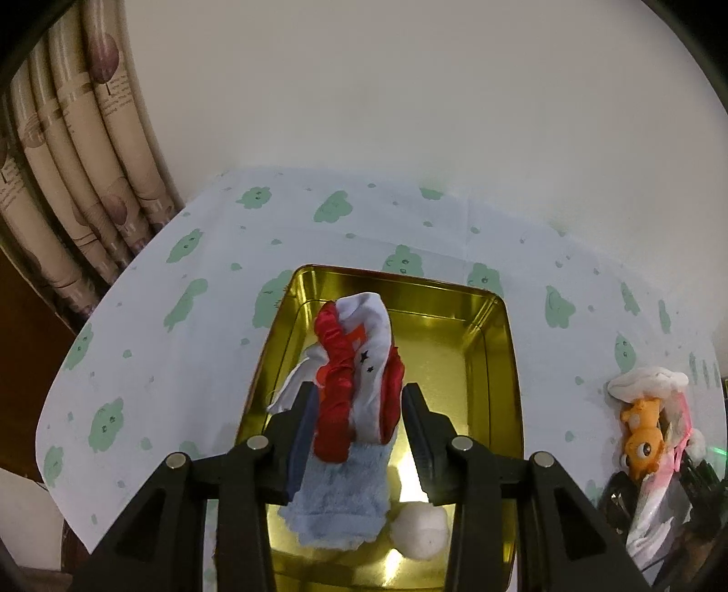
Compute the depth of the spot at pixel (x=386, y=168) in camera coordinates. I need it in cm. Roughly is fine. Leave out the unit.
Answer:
38
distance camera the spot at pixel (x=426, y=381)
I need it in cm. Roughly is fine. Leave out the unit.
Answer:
22
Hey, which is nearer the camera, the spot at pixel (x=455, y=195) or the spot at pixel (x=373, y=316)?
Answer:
spot at pixel (x=373, y=316)
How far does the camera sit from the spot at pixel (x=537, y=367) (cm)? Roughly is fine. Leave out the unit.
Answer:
23
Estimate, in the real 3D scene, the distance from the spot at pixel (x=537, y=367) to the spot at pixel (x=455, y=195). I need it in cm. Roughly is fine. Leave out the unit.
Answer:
28
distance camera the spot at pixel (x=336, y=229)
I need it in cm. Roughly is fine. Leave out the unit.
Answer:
33
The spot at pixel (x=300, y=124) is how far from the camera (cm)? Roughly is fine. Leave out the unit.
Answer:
35
